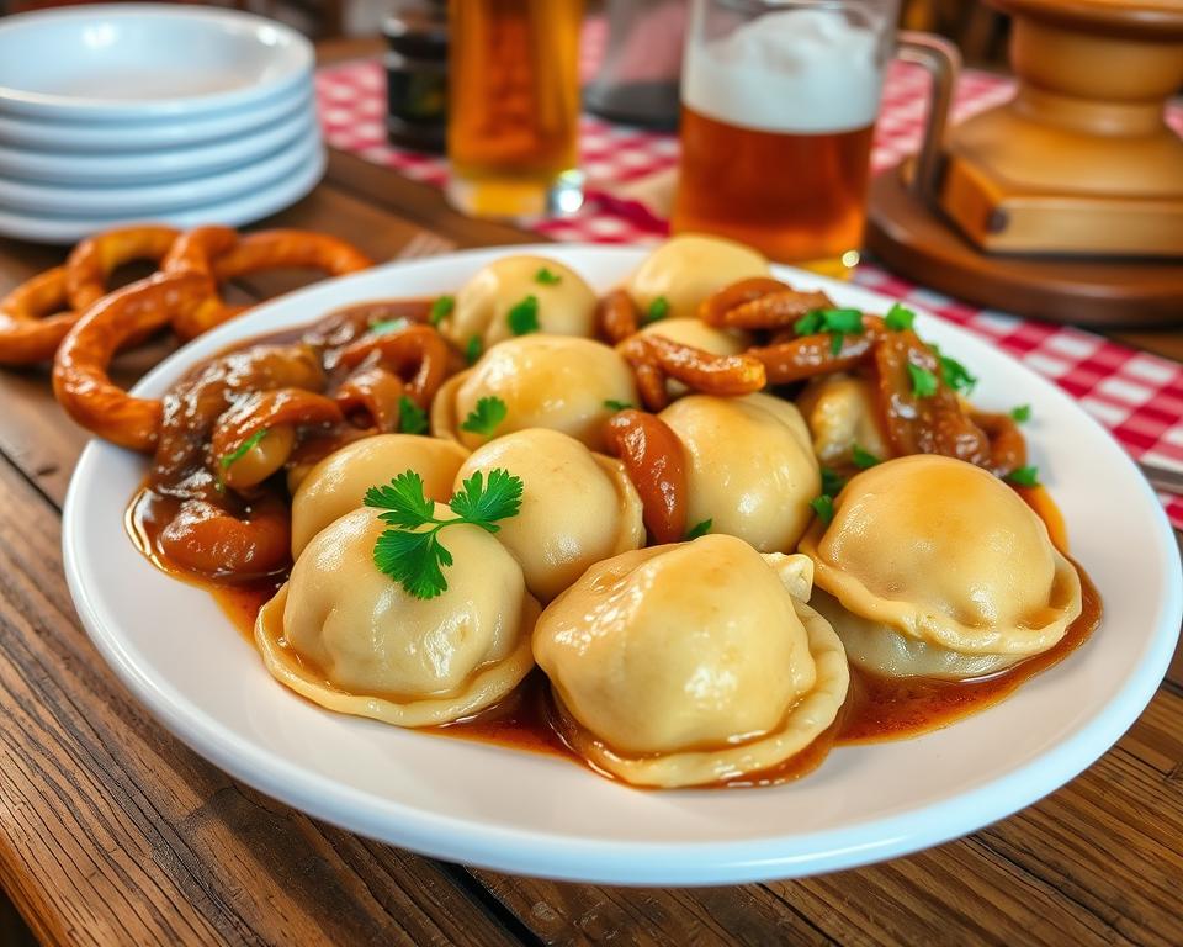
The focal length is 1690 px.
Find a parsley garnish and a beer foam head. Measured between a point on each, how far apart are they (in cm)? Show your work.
Parsley garnish: at (419, 512), depth ≈ 44.0 cm
Beer foam head: at (788, 73), depth ≈ 63.3 cm
Gap across the image ≈ 19.9 cm
Depth gap = 63.3 − 44.0 = 19.3 cm
Distance = √(gap across the image² + depth gap²) = √(19.9² + 19.3²) = 27.7 cm
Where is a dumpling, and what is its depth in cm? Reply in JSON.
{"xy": [691, 664], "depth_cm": 42.1}
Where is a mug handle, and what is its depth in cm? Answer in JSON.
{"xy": [937, 109], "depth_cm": 71.2}
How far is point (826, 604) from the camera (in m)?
0.470
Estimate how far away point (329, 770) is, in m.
0.407
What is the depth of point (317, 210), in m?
0.750
